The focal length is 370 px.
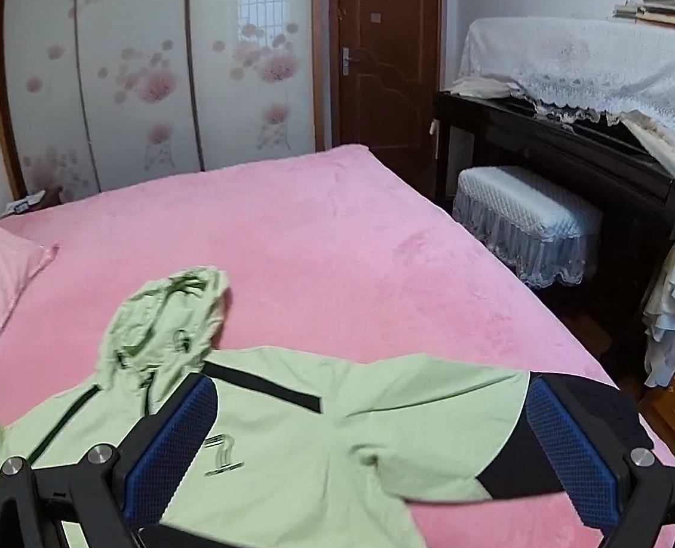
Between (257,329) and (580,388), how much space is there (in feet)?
1.762

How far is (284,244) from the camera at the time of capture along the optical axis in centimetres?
87.0

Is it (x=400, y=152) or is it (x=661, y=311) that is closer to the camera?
(x=661, y=311)

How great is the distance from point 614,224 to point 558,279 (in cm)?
33.0

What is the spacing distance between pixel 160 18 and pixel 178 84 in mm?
422

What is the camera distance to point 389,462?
0.373m

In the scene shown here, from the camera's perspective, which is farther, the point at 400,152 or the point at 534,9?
the point at 400,152

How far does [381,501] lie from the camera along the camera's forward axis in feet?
1.152

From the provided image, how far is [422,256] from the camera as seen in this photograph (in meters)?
0.765

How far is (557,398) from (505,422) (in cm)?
39.7

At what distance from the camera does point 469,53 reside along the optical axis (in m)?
1.650

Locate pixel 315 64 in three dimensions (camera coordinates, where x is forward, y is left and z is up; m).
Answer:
(1.863, 0.145, 1.193)

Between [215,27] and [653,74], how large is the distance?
6.647 feet

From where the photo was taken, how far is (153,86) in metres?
1.692

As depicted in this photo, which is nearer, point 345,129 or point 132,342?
point 132,342

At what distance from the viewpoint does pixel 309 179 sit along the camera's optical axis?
4.067 feet

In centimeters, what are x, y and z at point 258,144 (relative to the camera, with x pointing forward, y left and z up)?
(204.5, 47.2, 76.0)

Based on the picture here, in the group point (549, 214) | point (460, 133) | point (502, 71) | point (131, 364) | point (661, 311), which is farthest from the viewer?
point (460, 133)

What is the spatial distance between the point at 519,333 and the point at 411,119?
263.8cm

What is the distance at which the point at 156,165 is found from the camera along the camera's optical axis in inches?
76.60

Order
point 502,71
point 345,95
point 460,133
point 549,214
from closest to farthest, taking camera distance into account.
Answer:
point 549,214 → point 502,71 → point 460,133 → point 345,95

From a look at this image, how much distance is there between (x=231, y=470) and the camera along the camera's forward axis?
0.397m

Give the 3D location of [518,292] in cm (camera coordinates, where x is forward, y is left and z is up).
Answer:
(64.1, -34.2, -3.6)
